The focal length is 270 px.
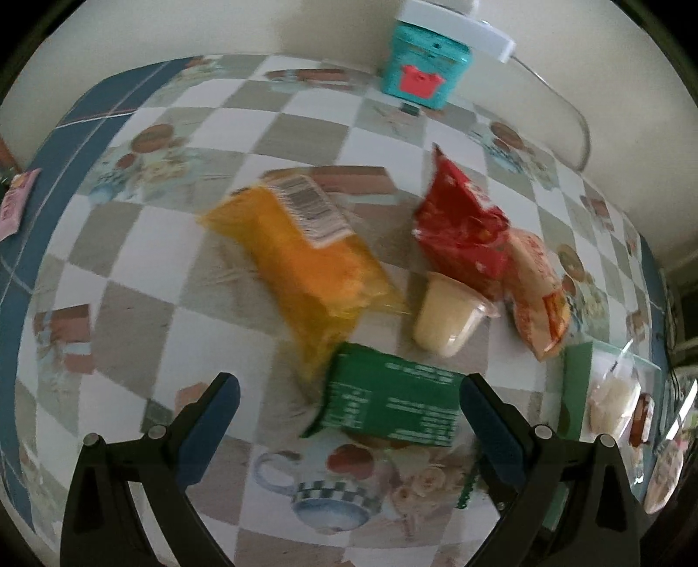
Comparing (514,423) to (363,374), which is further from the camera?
(363,374)

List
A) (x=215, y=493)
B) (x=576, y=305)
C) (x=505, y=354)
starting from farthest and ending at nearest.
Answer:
(x=576, y=305), (x=505, y=354), (x=215, y=493)

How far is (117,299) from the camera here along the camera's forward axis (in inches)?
5.00

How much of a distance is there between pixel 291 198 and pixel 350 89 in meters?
0.197

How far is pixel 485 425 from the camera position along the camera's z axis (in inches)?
3.15

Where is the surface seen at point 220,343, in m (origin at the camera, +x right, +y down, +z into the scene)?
(-0.070, 0.024, 0.134)

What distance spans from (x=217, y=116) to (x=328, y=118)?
0.337 ft

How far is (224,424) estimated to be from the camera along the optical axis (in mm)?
86

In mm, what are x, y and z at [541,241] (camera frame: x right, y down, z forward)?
(143, -43, 158)

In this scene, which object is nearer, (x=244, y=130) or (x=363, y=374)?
(x=363, y=374)

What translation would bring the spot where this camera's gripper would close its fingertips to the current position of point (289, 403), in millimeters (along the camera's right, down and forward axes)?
(-30, 20, 2)

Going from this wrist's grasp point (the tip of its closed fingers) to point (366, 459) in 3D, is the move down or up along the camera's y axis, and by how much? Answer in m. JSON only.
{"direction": "down", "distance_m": 0.053}

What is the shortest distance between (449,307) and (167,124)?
28.5 centimetres

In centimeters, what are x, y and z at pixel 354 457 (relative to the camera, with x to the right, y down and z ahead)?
(0.4, 8.7, 12.9)

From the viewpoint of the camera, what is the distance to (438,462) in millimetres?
134

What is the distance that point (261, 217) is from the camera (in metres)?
0.112

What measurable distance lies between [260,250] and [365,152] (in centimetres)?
12.9

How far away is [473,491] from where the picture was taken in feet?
0.427

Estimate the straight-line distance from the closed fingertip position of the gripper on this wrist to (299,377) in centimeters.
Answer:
2.7

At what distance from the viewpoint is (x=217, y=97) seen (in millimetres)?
188

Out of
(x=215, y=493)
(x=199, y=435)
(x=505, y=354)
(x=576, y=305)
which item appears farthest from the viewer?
(x=576, y=305)

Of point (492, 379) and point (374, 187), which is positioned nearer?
point (492, 379)

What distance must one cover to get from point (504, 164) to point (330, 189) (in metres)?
0.194

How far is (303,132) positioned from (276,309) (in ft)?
0.479

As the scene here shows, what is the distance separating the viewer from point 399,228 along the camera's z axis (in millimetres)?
172

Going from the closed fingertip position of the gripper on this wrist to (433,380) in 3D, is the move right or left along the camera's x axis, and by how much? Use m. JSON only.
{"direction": "right", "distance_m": 0.042}

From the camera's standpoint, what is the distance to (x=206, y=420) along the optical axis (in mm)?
74
